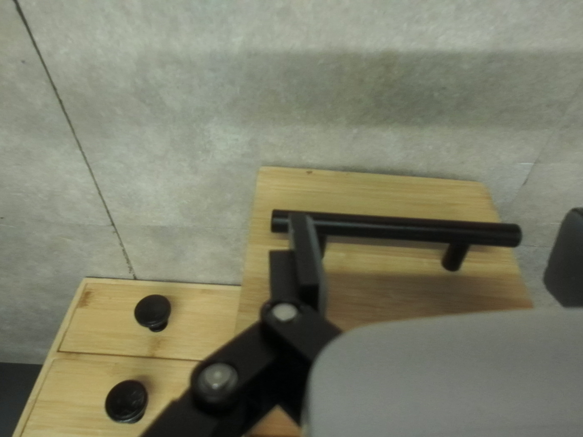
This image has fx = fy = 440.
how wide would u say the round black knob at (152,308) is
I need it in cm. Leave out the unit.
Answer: 3.1
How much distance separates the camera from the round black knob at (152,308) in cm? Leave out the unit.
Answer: 37.7
